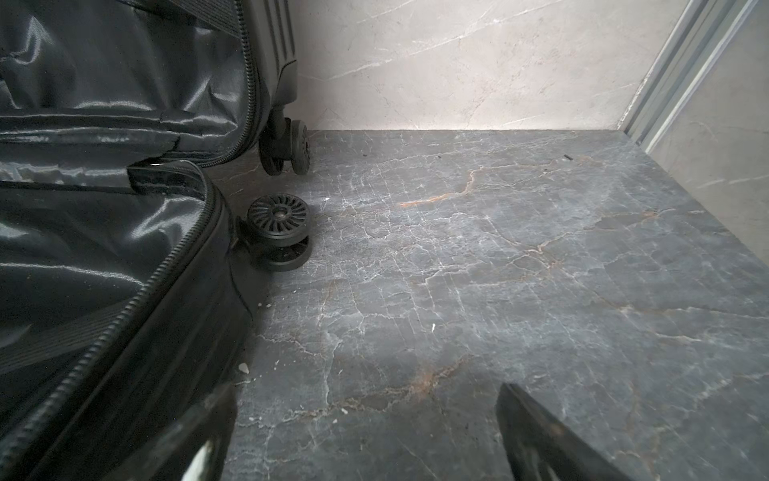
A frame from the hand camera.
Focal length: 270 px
Prompt: How much should the hand move in the plane perpendicular to the gripper's axis to point right at the zipper track at (62, 391) (millimeters)? Answer in a sentence.
Response: You point straight at the zipper track at (62, 391) after moving 92 millimetres left and 15 millimetres up.

Prompt: how much further does the gripper need to advance to be level with the wheel at (278, 213)
(in millimeters) Answer in a sentence.
Response: In the gripper's forward direction, the gap from the tips to the wheel at (278, 213) measures 150 millimetres.

Prompt: What lateral offset separates the wheel at (278, 213) from the gripper's fingertips (millimeters)? Answer in a sentence.
Response: Measured left/right from the fingertips, the wheel at (278, 213) sits 81 millimetres left.

